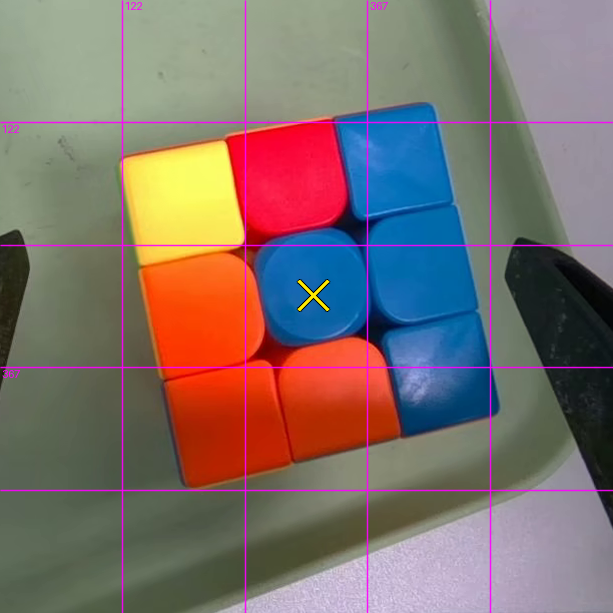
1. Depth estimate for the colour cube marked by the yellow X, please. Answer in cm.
11 cm
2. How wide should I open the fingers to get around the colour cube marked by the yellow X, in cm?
5 cm
